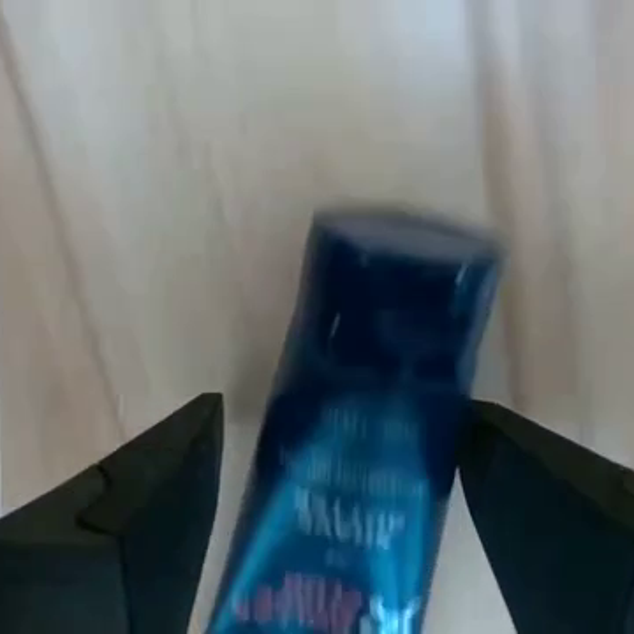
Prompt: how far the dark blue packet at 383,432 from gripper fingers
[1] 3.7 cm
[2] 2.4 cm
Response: 2

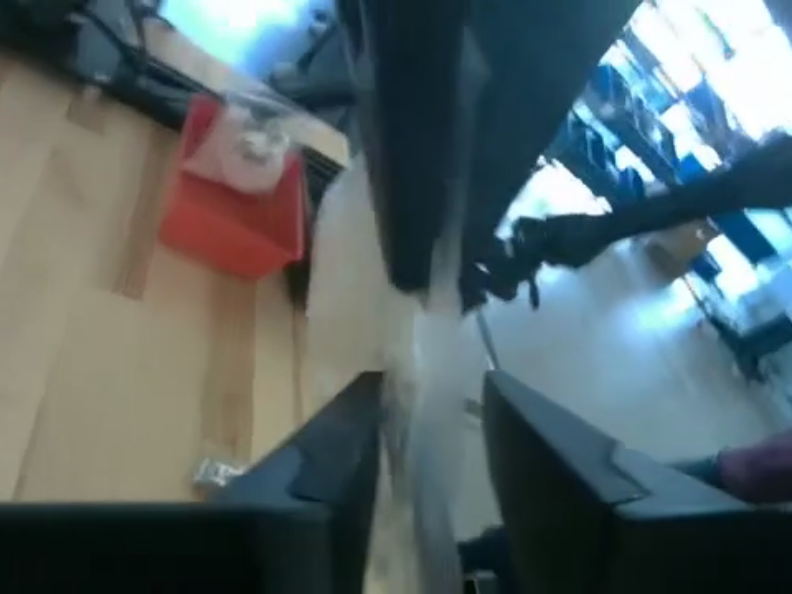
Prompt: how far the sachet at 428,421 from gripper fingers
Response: 1.7 cm

